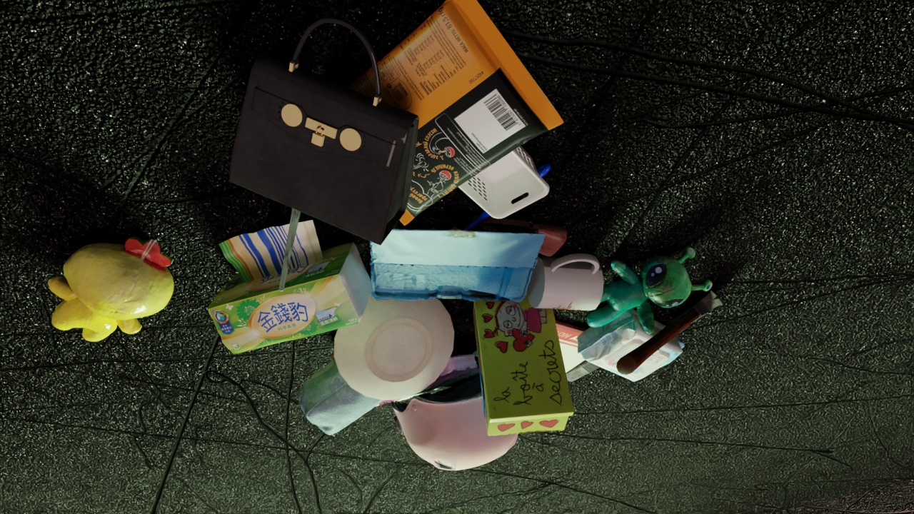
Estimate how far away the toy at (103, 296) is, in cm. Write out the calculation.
Opposite edges: (48, 286), (174, 286)
Physical span across the view ≈ 16.6 cm
Span in pixels = 174 − 48 = 126 px
Focal length ≈ 660 px
Distance = focal length × physical span ÷ span in pixels = 660 × 16.6 ÷ 126 = 87.0 cm
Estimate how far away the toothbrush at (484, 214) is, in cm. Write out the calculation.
Opposite edges: (466, 230), (550, 165)
Physical span across the view ≈ 13.8 cm
Span in pixels = √((550 − 466)² + (230 − 165)²) = 106 px
Distance = focal length × physical span ÷ span in pixels = 660 × 13.8 ÷ 106 = 85.9 cm
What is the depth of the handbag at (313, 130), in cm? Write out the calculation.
Opposite edges: (247, 84), (415, 154)
Physical span across the view ≈ 18.0 cm
Span in pixels = √((415 − 247)² + (154 − 84)²) = 182 px
Distance = focal length × physical span ÷ span in pixels = 660 × 18.0 ÷ 182 = 65.3 cm
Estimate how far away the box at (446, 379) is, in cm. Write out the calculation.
Opposite edges: (379, 405), (476, 357)
Physical span across the view ≈ 19.7 cm
Span in pixels = √((476 − 379)² + (405 − 357)²) = 108 px
Distance = focal length × physical span ÷ span in pixels = 660 × 19.7 ÷ 108 = 120.4 cm
